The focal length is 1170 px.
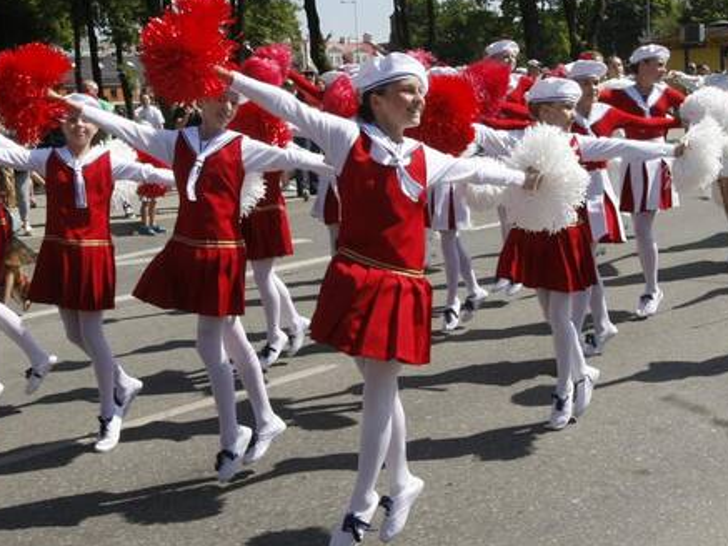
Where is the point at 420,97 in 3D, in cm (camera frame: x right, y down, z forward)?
(22, -69, 455)

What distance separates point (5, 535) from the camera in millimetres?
5006

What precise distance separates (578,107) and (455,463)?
3.70m

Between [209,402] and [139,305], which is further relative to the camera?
[139,305]

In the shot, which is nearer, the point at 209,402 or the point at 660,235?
the point at 209,402

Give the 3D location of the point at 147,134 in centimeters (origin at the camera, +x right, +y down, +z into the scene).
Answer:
(-109, -71, 600)

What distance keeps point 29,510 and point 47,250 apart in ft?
5.17

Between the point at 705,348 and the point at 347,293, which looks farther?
the point at 705,348

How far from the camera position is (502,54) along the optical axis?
35.8 ft

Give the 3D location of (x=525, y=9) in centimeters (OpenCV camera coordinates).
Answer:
(461, -752, 3285)

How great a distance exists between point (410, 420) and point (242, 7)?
42.1 metres

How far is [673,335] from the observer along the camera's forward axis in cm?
808

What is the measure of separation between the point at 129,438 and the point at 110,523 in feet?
4.17

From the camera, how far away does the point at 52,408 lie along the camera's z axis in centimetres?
703

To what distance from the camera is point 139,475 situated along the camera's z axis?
5692 millimetres

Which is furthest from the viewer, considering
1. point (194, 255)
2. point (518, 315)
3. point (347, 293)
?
point (518, 315)

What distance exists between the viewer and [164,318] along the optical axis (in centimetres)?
956

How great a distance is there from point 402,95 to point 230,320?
1721 mm

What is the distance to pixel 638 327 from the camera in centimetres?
845

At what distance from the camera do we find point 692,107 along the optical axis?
7105 mm

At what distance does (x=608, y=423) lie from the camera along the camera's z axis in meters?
6.08

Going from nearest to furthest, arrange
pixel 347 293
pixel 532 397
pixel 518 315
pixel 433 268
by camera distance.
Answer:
pixel 347 293
pixel 532 397
pixel 518 315
pixel 433 268

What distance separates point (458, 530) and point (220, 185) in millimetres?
2058
